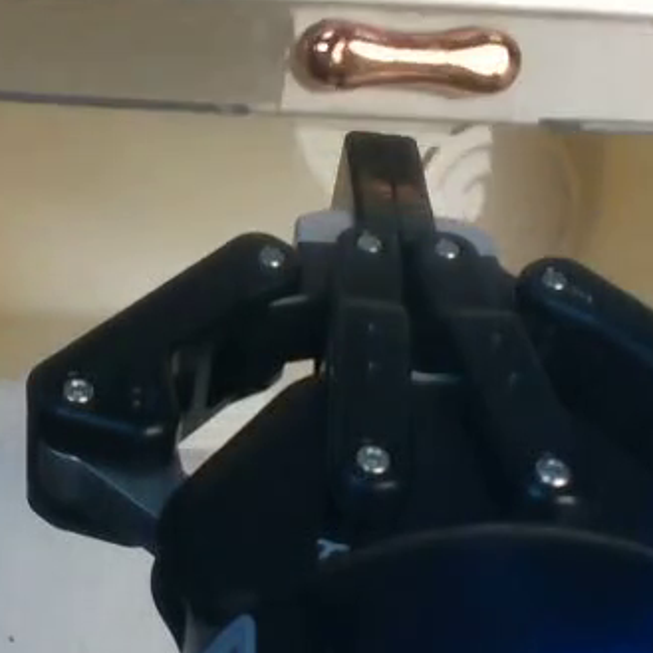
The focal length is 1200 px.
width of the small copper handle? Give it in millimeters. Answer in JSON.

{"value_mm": 11}

